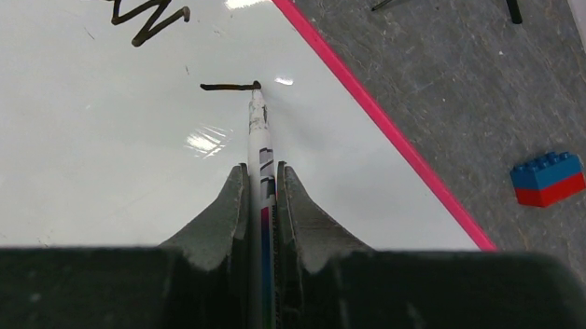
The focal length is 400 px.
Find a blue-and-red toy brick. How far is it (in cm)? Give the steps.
Position in the image: (548, 179)
Opposite edges: (515, 192), (581, 165)
Size in the image = √((581 − 515)² + (192 − 165)²) = 71 px
Real size ≈ 7.4 cm
Distance from the camera = focal length × real size ÷ size in the image = 400 × 7.4 ÷ 71 = 41.7 cm
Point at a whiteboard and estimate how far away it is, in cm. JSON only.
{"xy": [50, 123], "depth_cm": 23.0}
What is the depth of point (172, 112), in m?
0.21
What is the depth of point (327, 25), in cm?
39.9
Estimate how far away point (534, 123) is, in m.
0.46
